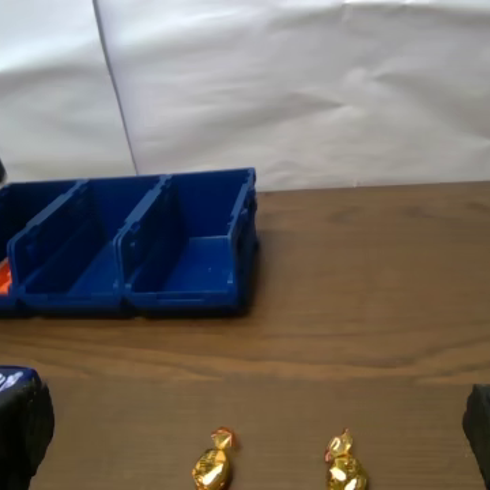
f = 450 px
* **lateral gap from the fingertips to the gold-wrapped candy at column 213, row 470:** Left: 3.1 cm.
* **fingers to the gold-wrapped candy at column 213, row 470 forward along the gripper's pointing direction:** 9.2 cm.
